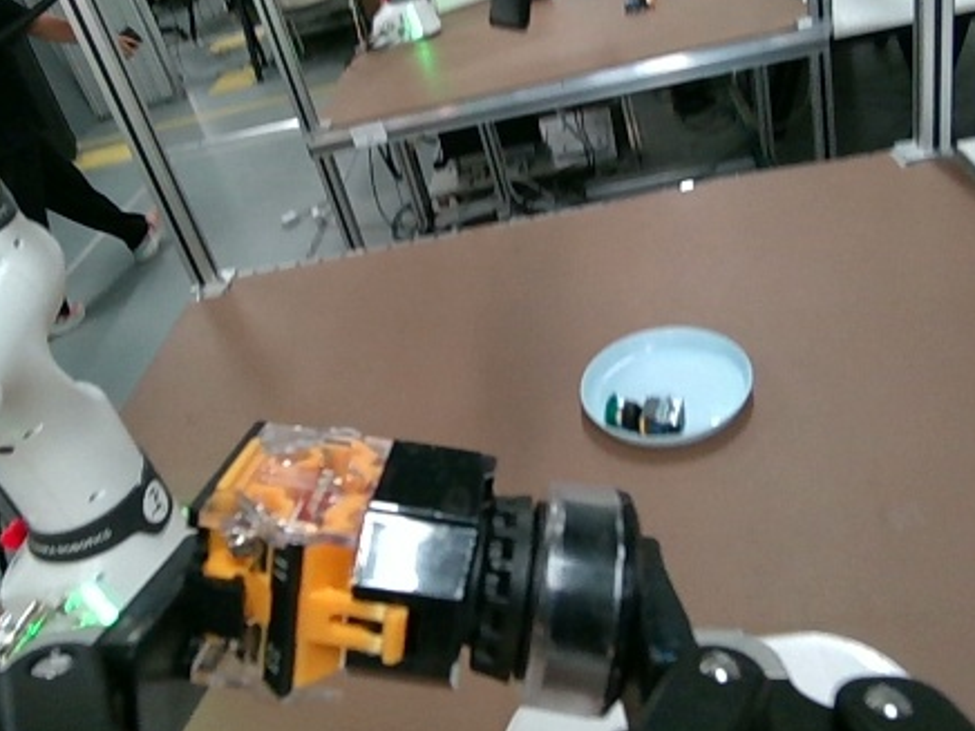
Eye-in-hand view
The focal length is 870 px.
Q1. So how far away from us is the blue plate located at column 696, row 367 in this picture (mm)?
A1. 961mm.

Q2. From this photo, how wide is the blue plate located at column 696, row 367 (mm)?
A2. 182mm.

